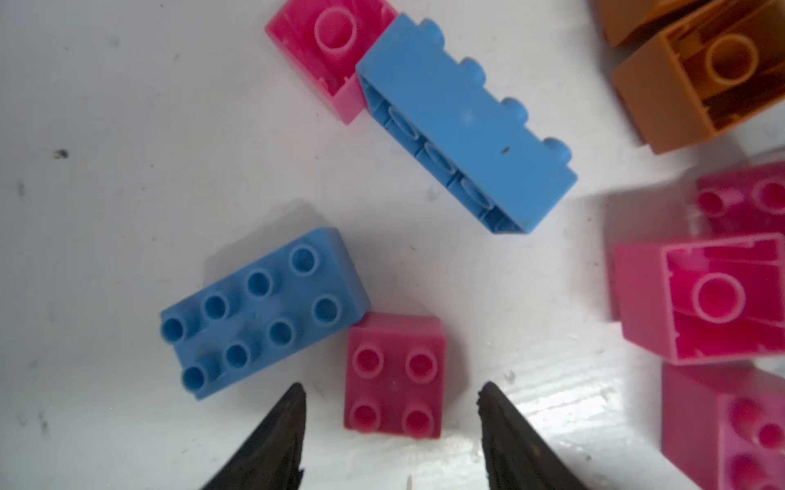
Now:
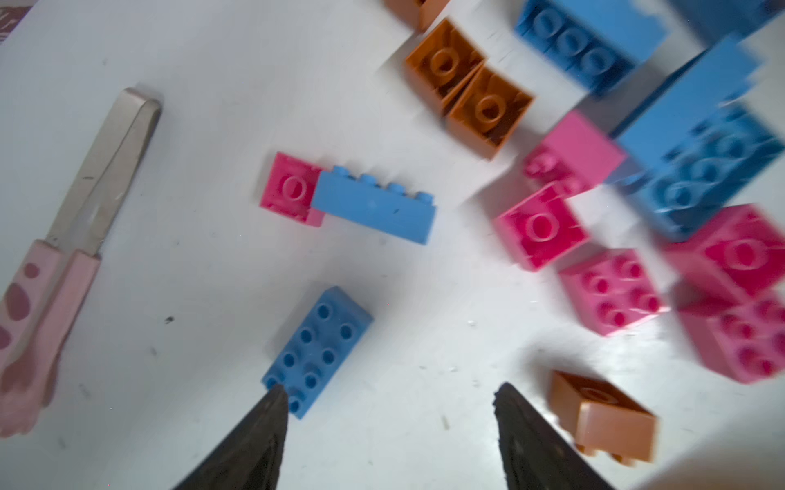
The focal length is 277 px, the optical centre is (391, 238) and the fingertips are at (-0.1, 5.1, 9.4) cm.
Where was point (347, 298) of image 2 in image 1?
[346, 257]
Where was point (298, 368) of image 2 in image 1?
[227, 327]
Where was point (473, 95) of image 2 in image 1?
[720, 18]
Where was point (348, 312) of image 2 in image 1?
[340, 280]
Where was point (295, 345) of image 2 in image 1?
[235, 289]
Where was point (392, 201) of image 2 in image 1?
[504, 129]
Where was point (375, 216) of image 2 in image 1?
[467, 139]
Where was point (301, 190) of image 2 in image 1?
[348, 38]
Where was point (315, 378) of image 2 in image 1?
[246, 354]
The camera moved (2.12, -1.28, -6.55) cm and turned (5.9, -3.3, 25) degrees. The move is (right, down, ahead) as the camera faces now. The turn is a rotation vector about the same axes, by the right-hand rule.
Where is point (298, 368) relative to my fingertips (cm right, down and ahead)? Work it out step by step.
Match in image 1: (227, 327)
Lens distortion: small, but non-square pixels can throw off triangulation
Depth by eye ~ 15.5 cm
Right of the camera ~ -5.2 cm
Down from the camera ~ 6.8 cm
Offset = (right, down, depth) - fingertips = (-5.2, 6.8, 15.5) - (-0.1, 5.1, 9.4) = (-5.1, 1.7, 6.1) cm
Between the fingers? no
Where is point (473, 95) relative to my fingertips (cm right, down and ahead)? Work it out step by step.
Match in image 1: (720, 18)
Lens distortion: small
Without the rotation = (720, 18) rotated by (-5.9, 3.3, -25) degrees = (609, -63)
Shift in y = -63 - 95 = -158 px
Pixels from centre = -63 - 238 = -301 px
Depth = (focal length * move down - pixels from centre * move ahead) / shift = (277 * (-1.28) - (-301) * (-6.55)) / (-158) = (-354.56 - 1971.55) / (-158) = -2326.11 / (-158) = 14.7 cm
Right of the camera ~ 4.4 cm
Down from the camera ~ -7.1 cm
Offset = (right, down, depth) - fingertips = (4.4, -7.1, 14.7) - (-0.1, 5.1, 9.4) = (4.5, -12.2, 5.3) cm
Between the fingers? no
